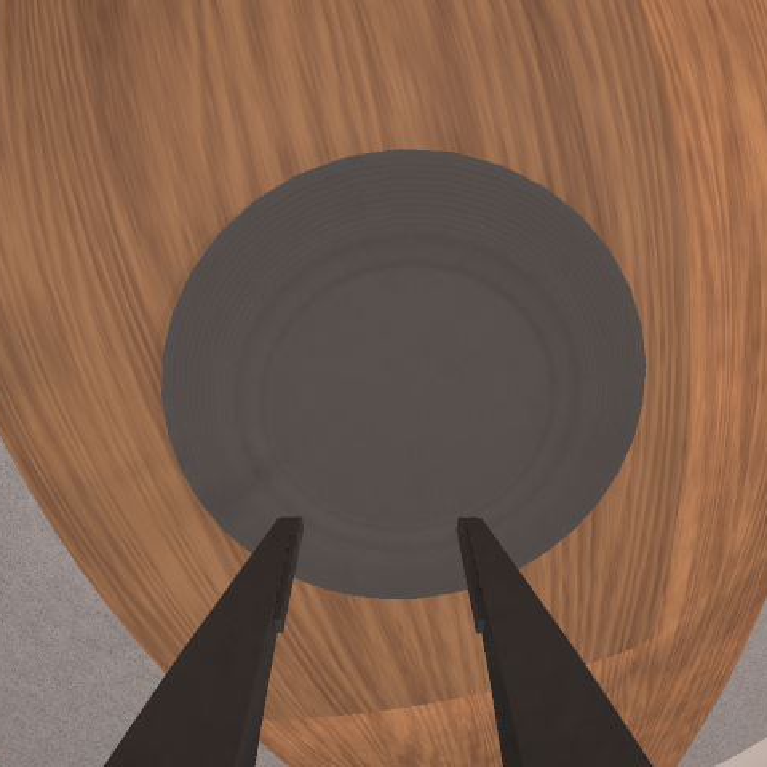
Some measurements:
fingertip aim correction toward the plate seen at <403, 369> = right 1 cm, up 1 cm
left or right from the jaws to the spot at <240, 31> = left
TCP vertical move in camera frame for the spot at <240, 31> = up
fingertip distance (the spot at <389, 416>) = 10 cm
